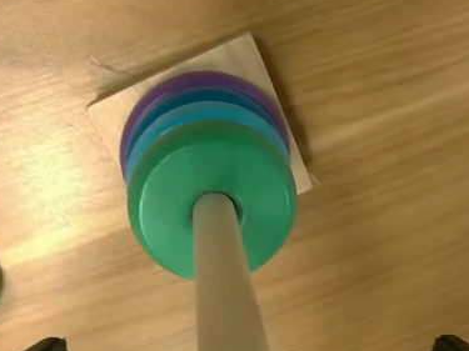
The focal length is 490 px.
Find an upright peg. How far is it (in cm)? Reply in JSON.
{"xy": [231, 319], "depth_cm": 9.8}
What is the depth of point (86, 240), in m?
0.270
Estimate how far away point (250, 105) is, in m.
0.201
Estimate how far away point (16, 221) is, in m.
0.261
